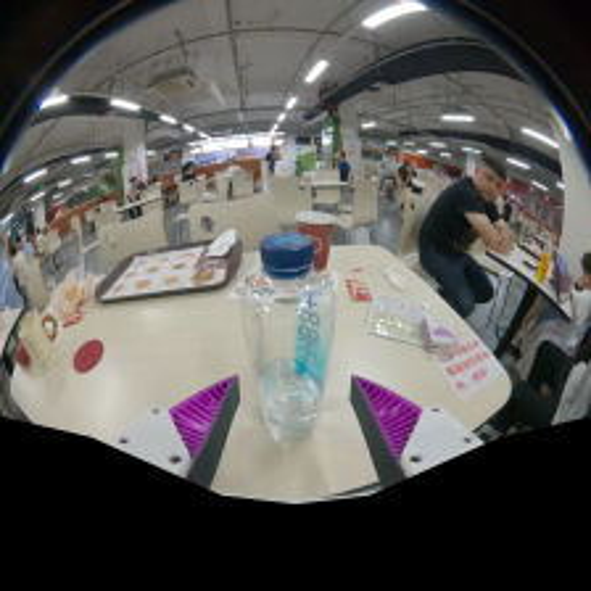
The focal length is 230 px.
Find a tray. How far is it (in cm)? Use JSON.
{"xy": [233, 262], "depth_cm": 51.2}
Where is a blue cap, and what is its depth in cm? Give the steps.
Position in the image: (286, 254)
Edges: (262, 255), (312, 255)
Apparent span = 312 - 262 = 50 px
Physical span ≈ 2.9 cm
Depth = focal length * physical span / apparent span = 230 * 2.9 / 50 = 13.3 cm
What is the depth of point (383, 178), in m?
5.972
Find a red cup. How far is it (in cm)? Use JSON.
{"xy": [317, 225], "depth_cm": 47.4}
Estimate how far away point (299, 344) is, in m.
0.142
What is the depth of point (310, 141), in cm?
638.9
